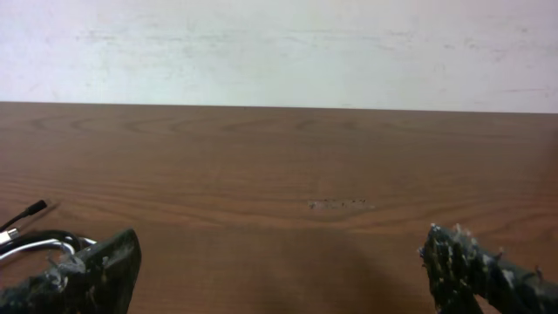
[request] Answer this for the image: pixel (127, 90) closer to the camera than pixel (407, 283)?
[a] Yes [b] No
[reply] [b] No
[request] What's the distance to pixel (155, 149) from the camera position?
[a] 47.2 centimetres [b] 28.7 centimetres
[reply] [a] 47.2 centimetres
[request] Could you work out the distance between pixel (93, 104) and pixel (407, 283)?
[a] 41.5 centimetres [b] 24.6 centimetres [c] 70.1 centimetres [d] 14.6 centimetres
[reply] [c] 70.1 centimetres
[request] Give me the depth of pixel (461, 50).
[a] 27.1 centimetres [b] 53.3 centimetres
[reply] [b] 53.3 centimetres
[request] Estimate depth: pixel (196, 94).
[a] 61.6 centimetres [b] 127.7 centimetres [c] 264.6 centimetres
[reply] [a] 61.6 centimetres
